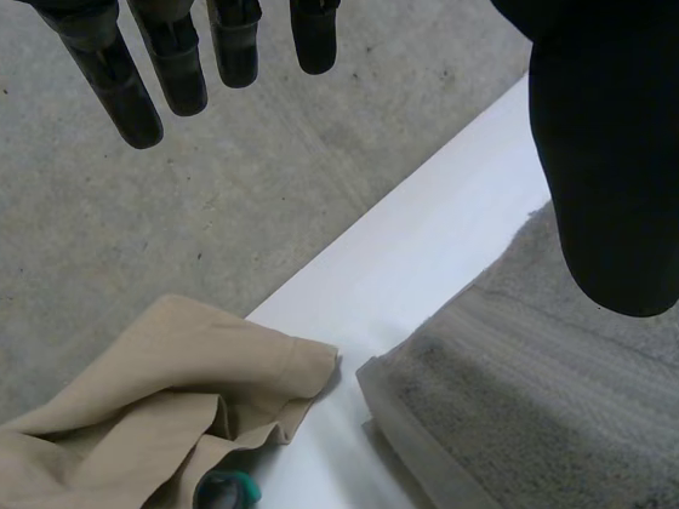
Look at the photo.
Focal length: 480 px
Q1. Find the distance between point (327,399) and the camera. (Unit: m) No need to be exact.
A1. Point (327,399) sits about 0.33 meters away.

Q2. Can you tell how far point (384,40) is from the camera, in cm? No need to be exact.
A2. The depth is 64 centimeters.

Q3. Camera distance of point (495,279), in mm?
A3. It's about 312 millimeters away.

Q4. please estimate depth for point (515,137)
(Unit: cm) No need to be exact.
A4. 51 centimeters from the camera.

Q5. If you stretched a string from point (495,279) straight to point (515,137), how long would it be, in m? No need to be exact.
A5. My estimate is 0.26 meters.

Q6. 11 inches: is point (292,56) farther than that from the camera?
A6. yes

